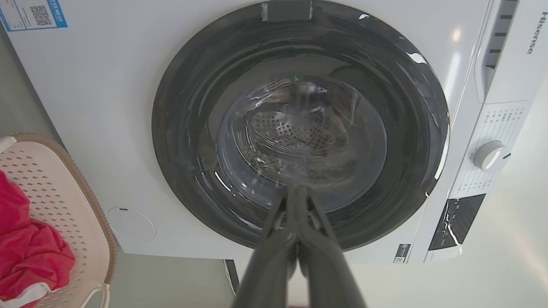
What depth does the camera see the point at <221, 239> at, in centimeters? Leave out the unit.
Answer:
66.8
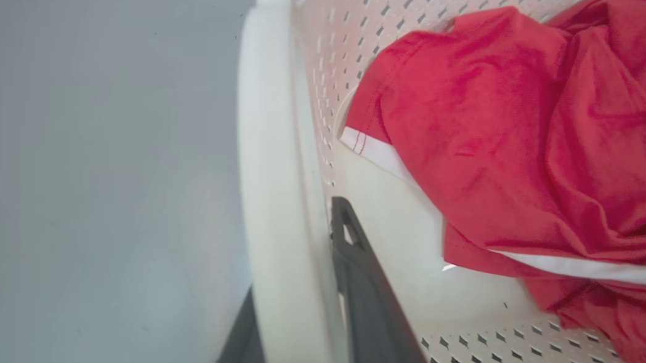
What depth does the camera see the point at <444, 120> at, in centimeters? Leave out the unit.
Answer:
17.8
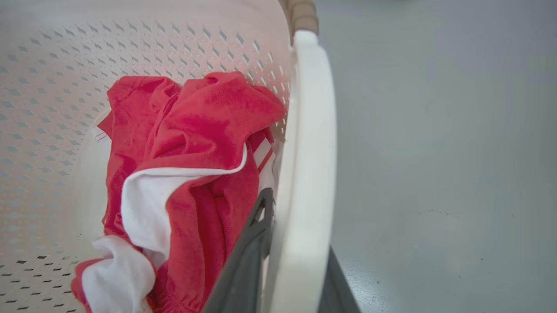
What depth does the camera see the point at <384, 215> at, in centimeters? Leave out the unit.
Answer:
32.0
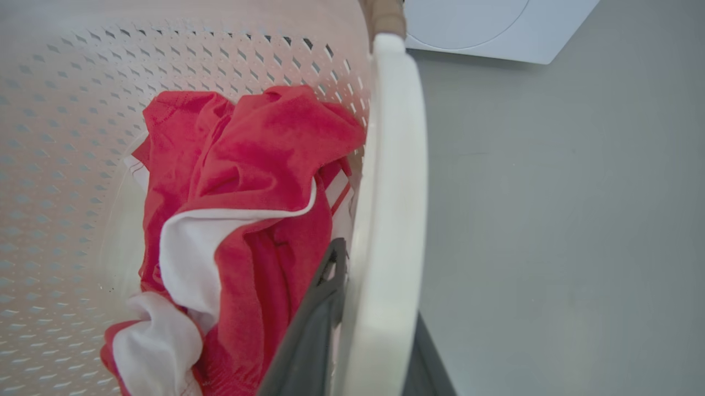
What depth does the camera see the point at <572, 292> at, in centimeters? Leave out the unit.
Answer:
20.2
